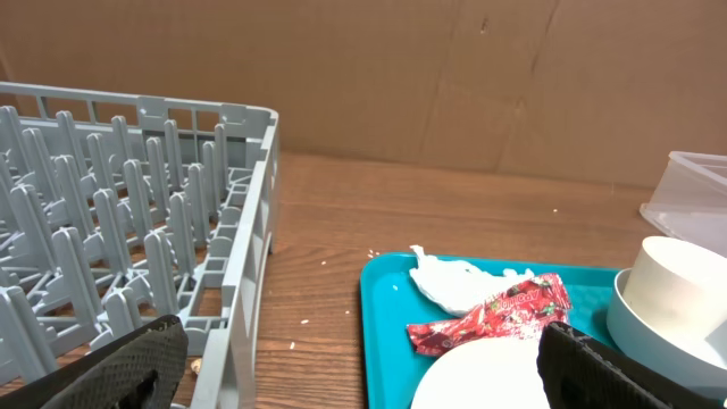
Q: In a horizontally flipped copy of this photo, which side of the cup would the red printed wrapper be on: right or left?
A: right
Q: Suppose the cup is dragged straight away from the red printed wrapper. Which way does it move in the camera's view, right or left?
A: right
